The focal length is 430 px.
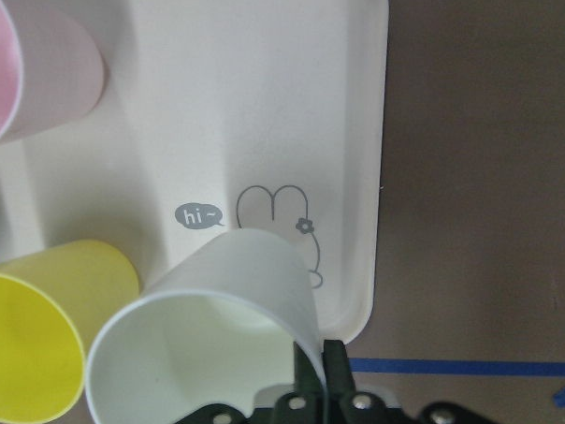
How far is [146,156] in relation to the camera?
0.835ft

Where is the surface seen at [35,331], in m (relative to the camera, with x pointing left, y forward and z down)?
(0.133, 0.237, 0.065)

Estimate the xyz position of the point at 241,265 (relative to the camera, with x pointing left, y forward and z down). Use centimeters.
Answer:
(1.4, 15.0, 1.8)

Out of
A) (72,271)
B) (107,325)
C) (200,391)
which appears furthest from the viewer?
(72,271)

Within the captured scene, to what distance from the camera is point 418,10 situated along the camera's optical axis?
0.725 feet

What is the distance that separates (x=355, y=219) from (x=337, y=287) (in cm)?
4.5

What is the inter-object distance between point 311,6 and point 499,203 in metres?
0.149

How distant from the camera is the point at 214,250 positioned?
0.553ft

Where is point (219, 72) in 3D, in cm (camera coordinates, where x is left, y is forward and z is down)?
(3.5, 23.8, -7.6)

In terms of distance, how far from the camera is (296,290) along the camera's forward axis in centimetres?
16.1

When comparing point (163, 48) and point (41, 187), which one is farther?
point (41, 187)

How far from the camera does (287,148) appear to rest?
246 mm

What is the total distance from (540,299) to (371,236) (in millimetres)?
108

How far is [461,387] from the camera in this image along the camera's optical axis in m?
0.276

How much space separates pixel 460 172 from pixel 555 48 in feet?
0.254

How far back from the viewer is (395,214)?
25.1cm

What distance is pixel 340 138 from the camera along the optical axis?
0.241 meters

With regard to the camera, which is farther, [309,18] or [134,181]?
[134,181]

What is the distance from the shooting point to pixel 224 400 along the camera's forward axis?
172 millimetres

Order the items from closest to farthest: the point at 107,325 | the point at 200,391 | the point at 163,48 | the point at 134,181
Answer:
the point at 107,325, the point at 200,391, the point at 163,48, the point at 134,181

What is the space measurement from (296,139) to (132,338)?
13.7cm

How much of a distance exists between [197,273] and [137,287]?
147 mm

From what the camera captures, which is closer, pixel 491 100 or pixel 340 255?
pixel 491 100
